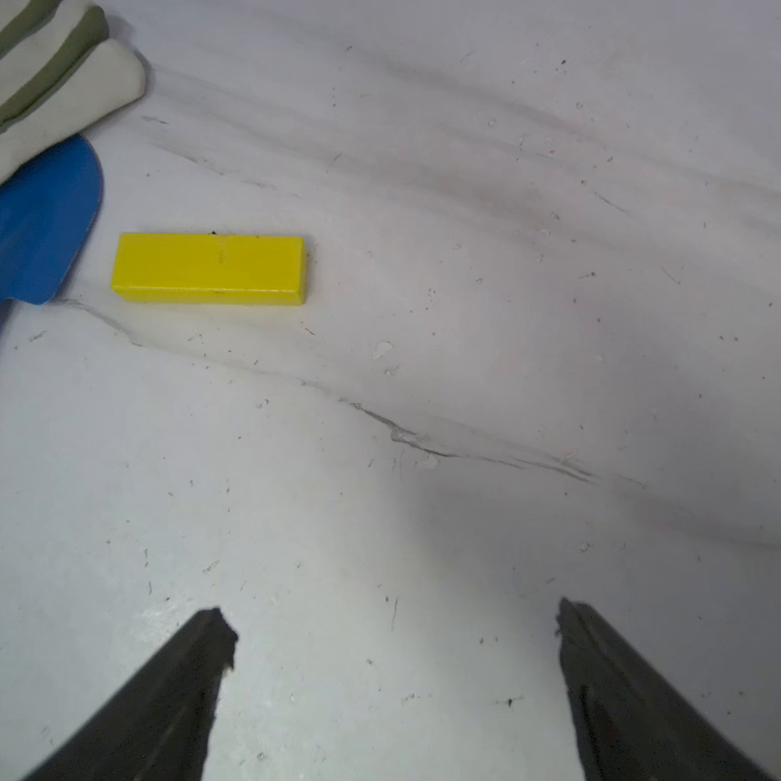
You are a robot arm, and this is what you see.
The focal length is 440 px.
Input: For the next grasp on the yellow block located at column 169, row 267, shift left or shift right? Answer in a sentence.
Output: To center on the yellow block located at column 169, row 267, the arm must translate left.
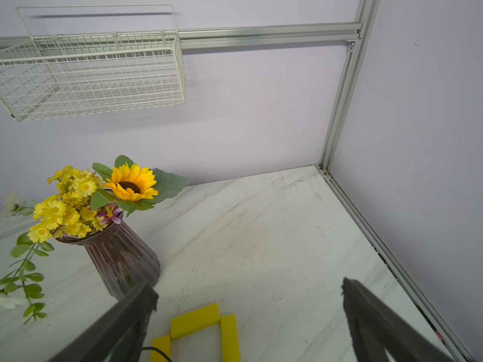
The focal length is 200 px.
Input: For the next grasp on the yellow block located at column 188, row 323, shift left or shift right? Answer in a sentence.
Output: To center on the yellow block located at column 188, row 323, the arm must translate left.
